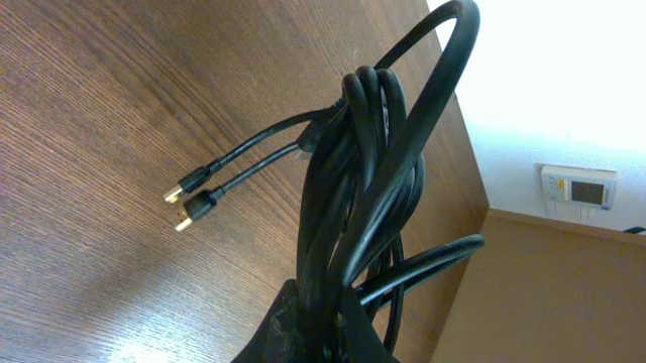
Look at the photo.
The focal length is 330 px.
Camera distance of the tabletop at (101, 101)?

Approximately 230 mm

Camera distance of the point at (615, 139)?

Approximately 566 mm

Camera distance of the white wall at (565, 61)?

Approximately 495 mm

